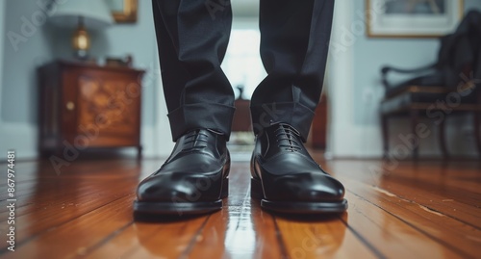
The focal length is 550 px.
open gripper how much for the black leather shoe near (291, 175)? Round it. 9 centimetres.
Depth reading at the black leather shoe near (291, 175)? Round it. 74 centimetres.
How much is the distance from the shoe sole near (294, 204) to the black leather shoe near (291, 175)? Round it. 4 centimetres.
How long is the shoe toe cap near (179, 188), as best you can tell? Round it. 11 centimetres.
